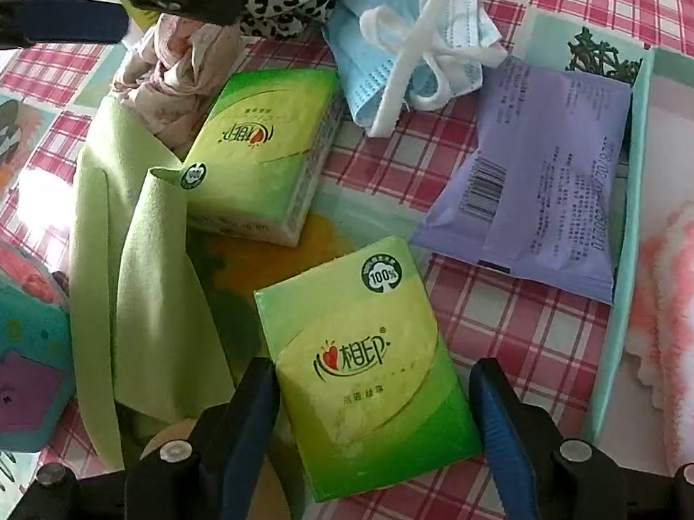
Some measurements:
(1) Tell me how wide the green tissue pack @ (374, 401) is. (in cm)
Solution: 4.5 centimetres
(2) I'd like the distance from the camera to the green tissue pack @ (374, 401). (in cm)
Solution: 10.8 centimetres
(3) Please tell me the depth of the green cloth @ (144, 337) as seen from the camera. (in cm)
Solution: 12.5 centimetres
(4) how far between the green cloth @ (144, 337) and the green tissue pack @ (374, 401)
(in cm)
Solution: 7.6 centimetres
